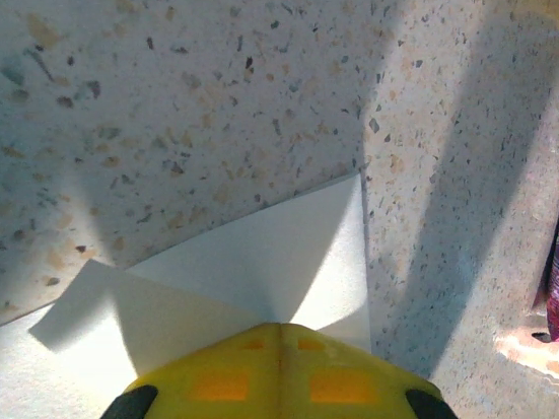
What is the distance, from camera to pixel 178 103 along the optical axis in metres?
0.069

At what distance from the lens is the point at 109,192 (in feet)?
0.209

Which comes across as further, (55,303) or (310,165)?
(310,165)

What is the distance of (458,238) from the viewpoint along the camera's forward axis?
15.8cm

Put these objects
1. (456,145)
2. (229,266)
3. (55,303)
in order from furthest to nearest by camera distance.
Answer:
1. (456,145)
2. (229,266)
3. (55,303)

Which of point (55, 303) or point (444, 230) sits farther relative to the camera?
point (444, 230)

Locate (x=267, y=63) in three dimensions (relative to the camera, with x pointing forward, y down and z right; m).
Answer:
(0.081, -0.030, -0.002)

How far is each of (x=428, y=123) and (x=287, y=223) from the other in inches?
2.62

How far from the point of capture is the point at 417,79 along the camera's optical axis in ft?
0.392

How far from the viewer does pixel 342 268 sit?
110 millimetres

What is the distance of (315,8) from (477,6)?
84 mm

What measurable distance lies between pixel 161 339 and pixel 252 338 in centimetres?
1.8

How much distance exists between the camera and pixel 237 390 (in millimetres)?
65

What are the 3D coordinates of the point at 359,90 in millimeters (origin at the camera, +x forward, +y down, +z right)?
(102, -31, 21)

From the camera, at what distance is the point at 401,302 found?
0.445 ft

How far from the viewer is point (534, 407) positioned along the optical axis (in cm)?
30.0

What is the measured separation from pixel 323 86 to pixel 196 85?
34 millimetres

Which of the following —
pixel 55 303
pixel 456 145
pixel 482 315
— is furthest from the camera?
pixel 482 315

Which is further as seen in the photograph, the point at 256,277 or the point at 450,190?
the point at 450,190

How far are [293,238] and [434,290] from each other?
0.272ft

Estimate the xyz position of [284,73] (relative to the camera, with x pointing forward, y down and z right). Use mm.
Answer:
(84, -29, 1)

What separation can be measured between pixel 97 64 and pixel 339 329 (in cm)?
9.0

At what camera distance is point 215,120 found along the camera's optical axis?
7.5 centimetres
